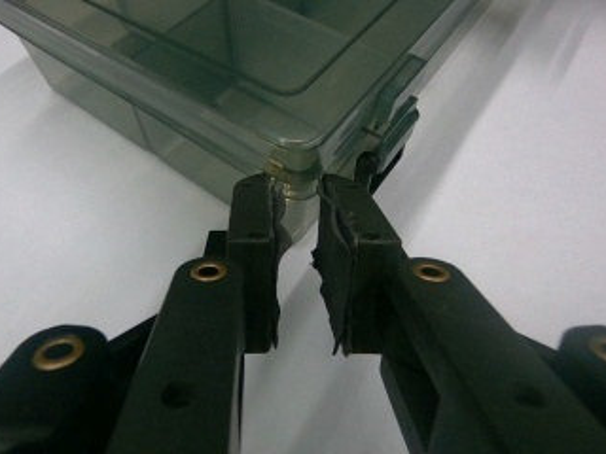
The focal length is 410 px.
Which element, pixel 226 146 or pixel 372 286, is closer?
pixel 372 286

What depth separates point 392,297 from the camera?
0.076 m

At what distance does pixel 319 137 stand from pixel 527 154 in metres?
0.101

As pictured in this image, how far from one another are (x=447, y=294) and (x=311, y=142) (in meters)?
0.046

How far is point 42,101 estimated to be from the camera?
15.8cm

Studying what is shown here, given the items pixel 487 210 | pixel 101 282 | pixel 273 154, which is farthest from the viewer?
pixel 487 210

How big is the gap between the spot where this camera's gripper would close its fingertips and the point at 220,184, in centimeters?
3.2

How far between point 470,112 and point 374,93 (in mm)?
77

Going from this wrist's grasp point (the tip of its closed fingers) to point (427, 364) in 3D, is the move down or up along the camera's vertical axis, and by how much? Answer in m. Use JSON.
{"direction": "down", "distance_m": 0.025}

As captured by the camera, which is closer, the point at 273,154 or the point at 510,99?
the point at 273,154

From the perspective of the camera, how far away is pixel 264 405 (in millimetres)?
108

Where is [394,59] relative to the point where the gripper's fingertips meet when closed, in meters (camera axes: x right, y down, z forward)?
(0.029, -0.041, 0.005)

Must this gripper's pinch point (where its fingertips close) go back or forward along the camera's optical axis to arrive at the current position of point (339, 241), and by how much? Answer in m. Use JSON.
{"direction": "back", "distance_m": 0.024}

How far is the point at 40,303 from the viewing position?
0.384 feet

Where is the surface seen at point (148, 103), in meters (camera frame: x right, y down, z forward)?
(-0.047, -0.037, 0.120)

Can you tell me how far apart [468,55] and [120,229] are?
0.162m

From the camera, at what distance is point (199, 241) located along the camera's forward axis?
13.1 cm

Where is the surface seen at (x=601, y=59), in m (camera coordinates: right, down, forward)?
(0.128, -0.073, 0.188)

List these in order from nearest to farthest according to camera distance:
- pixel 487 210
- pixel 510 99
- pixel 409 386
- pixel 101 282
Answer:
pixel 409 386
pixel 101 282
pixel 487 210
pixel 510 99

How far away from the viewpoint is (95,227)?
13.1 centimetres

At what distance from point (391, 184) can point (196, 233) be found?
6.9 centimetres

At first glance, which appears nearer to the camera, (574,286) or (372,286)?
(372,286)

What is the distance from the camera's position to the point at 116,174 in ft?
0.467

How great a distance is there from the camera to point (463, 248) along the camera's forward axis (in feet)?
0.447

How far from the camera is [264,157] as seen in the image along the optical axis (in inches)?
3.92

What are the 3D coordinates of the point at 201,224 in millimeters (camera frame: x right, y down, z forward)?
(-34, -1, 135)

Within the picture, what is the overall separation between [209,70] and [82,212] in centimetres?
6.8
